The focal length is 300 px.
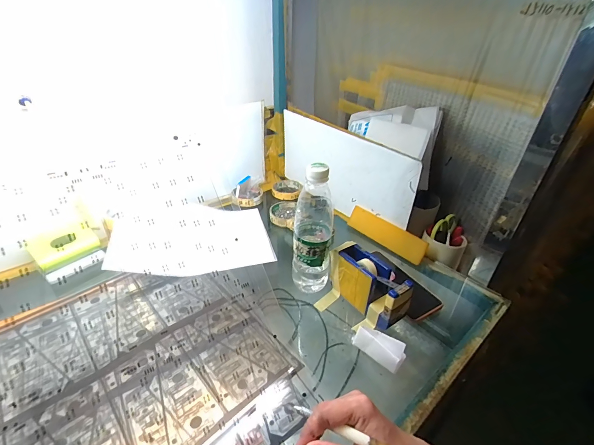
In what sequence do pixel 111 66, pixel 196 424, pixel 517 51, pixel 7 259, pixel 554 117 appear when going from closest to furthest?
pixel 196 424 → pixel 554 117 → pixel 517 51 → pixel 7 259 → pixel 111 66

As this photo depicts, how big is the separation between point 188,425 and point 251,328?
0.488 feet

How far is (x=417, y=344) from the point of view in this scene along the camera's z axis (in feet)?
2.123

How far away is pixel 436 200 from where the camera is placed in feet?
2.214

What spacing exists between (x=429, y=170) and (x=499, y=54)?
23.0cm

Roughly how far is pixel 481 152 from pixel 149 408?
2.225 feet

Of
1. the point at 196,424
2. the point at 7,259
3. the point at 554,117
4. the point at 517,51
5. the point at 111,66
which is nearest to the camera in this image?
the point at 196,424

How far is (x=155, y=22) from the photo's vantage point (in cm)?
72.3

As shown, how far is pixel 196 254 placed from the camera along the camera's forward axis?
0.604 metres

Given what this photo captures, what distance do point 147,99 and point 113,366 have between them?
0.568 meters

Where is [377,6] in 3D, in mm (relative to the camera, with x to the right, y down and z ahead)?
(185, -497, 694)

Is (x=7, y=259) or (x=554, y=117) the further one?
(x=7, y=259)

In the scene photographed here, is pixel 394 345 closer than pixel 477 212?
Yes

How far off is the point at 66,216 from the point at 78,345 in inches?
10.28

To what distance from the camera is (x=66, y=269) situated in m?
0.562

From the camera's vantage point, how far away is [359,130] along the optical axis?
74.6 cm

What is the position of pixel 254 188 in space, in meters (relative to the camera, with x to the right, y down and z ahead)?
(-0.119, -0.094, 0.838)

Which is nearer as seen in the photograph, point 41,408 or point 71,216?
point 41,408

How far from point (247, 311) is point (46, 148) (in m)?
0.543

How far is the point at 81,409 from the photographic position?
36.3 cm

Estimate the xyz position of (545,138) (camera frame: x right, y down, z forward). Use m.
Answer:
(0.345, -0.116, 0.418)

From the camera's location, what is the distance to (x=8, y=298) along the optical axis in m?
0.558

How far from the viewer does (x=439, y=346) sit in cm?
64.3
